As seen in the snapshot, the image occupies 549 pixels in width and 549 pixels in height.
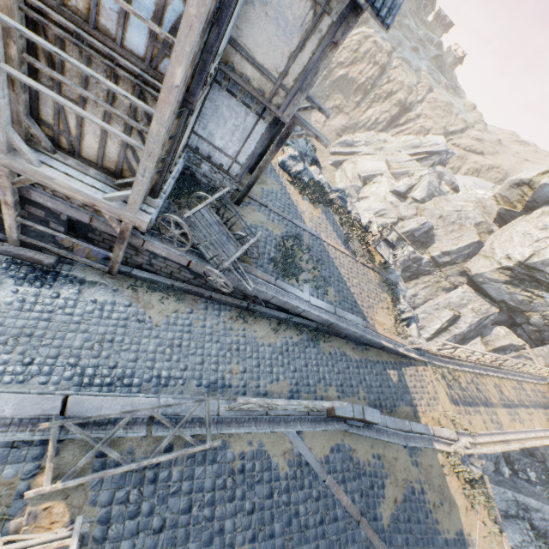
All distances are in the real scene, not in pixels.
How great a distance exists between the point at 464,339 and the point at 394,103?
4260cm

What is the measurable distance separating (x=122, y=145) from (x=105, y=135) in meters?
0.36

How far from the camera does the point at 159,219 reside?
7859 millimetres

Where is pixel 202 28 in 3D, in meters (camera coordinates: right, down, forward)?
(-1.19, -4.07, 4.55)

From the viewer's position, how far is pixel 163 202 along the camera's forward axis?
8227 mm

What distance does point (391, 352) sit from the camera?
12734mm

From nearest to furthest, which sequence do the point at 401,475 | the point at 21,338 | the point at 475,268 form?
the point at 21,338 < the point at 401,475 < the point at 475,268

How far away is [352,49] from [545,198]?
131 feet

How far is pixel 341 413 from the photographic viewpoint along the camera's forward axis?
27.2 feet

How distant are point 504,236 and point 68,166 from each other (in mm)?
36103

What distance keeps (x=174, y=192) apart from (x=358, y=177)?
3542 centimetres

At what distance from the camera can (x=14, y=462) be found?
461 centimetres

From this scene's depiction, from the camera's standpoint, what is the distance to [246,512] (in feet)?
20.1

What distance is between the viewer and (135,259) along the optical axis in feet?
30.2

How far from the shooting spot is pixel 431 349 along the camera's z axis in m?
13.4

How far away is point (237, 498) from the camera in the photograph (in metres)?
6.16

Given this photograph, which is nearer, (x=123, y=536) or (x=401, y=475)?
(x=123, y=536)

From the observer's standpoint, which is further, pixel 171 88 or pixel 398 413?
pixel 398 413

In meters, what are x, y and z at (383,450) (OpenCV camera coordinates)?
(3.65, 5.93, 9.23)

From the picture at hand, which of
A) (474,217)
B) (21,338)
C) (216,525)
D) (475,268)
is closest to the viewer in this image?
(216,525)

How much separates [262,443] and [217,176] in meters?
8.73

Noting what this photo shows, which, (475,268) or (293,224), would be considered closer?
(293,224)

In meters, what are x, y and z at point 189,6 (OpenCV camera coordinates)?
(-1.21, -3.81, 3.90)
